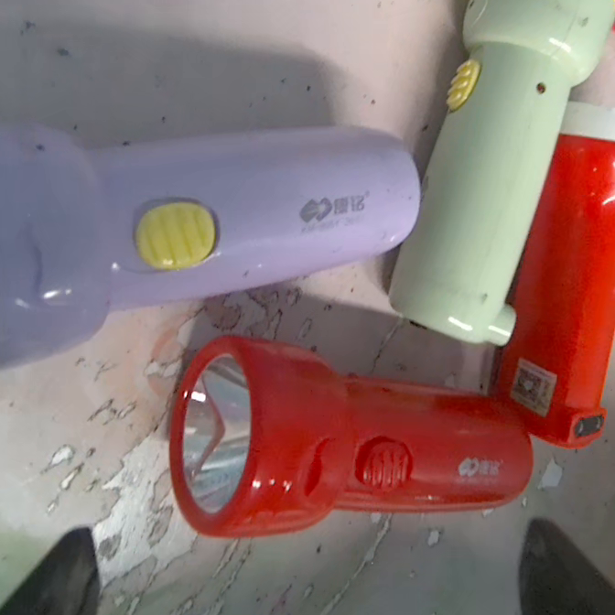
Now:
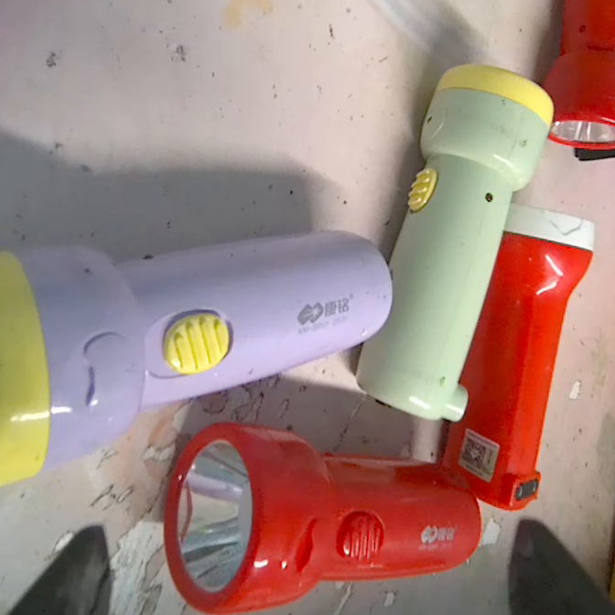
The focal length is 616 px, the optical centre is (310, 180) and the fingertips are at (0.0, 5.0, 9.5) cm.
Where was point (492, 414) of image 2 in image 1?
[547, 341]
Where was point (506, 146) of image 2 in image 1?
[562, 27]
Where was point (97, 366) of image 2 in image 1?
[47, 252]
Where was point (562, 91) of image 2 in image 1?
out of view
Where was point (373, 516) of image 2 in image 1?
[401, 443]
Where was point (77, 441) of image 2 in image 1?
[32, 337]
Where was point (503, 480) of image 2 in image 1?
[561, 414]
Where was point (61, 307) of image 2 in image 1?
[4, 185]
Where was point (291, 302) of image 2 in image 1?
[292, 196]
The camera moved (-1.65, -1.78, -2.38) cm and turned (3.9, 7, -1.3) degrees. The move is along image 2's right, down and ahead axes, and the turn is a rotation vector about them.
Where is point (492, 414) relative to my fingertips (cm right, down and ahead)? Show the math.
In image 1: (547, 341)
Lens distortion: small, but non-square pixels can throw off triangulation
Estimated depth ≈ 25.5 cm
Right of the camera ≈ 7.6 cm
Down from the camera ≈ 9.0 cm
From the fingertips = (right, down, depth) − fingertips = (7.6, 9.0, 25.5) − (0.0, 5.0, 9.5) = (7.6, 4.0, 16.0) cm
If I closed now, would that point be between the fingertips? no
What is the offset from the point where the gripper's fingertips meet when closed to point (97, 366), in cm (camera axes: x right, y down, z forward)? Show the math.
In image 1: (47, 252)
Lens distortion: small
With the camera's turn undone = (47, 252) rotated by (-3.9, -7, 1.3) degrees = (-53, 294)
Shift in x = -53 − 97 = -150 px
Pixels from centre = -53 − 310 = -363 px
Depth = (focal length × move right − pixels from centre × move ahead) ÷ shift = (616 × (-1.65) − (-363) × (-2.38)) ÷ (-150) = (-1016.4 − 863.94) ÷ (-150) = -1880.34 ÷ (-150) = 12.5 cm
Right of the camera ≈ -4.3 cm
Down from the camera ≈ 3.5 cm
From the fingertips = (right, down, depth) − fingertips = (-4.3, 3.5, 12.5) − (0.0, 5.0, 9.5) = (-4.3, -1.5, 3.0) cm
If I closed now, would that point be between the fingertips? no
